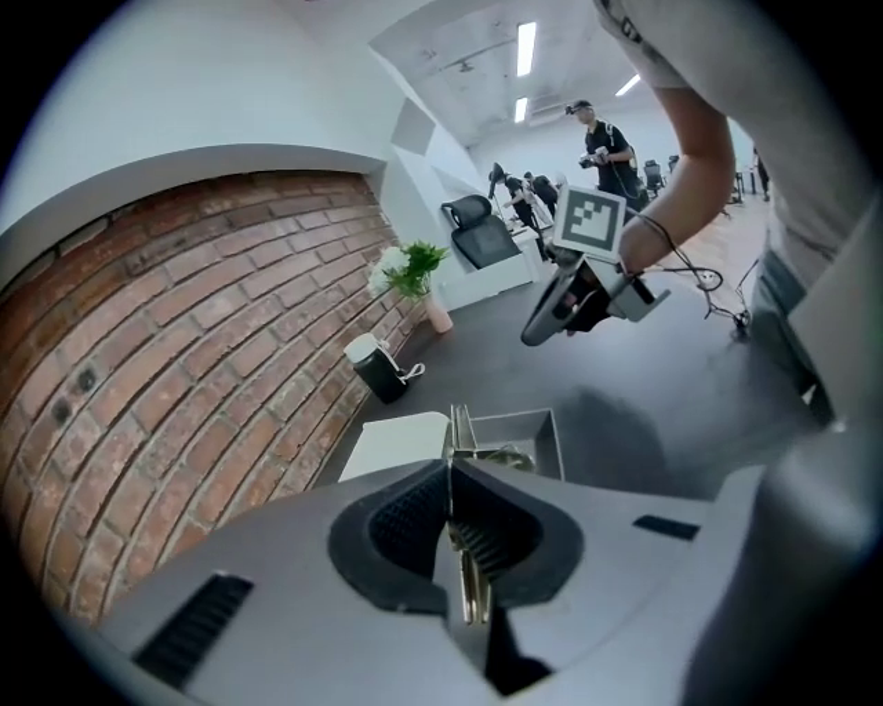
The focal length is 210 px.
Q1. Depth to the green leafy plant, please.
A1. ~49.4 cm

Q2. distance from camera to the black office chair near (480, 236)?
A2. ~92.5 cm

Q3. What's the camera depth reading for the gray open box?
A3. ~23.6 cm

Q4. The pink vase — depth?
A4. ~62.2 cm

